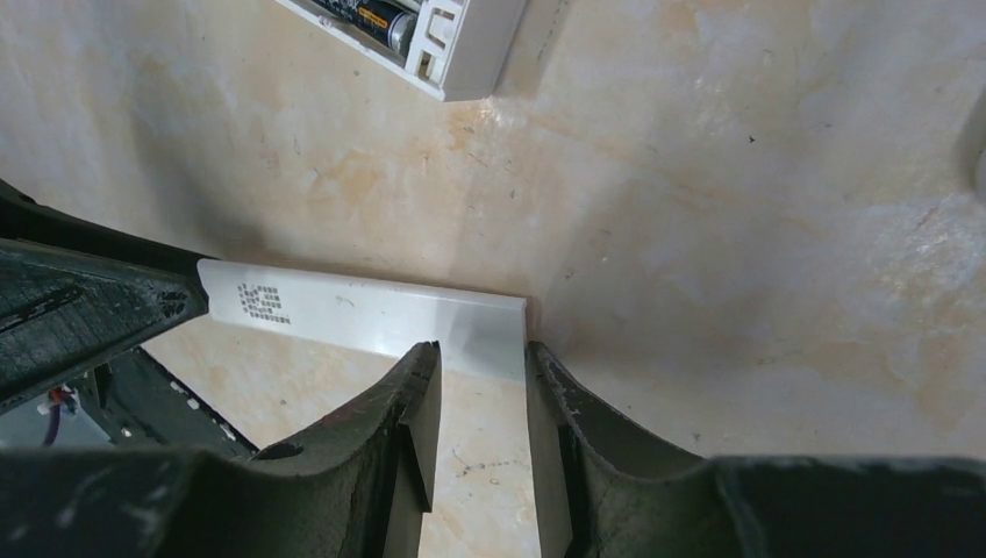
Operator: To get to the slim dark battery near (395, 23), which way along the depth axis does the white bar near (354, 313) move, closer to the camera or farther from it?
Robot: closer
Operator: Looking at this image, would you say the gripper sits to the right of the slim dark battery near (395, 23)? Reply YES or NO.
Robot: YES
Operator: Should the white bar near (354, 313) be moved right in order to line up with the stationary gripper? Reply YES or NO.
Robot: YES
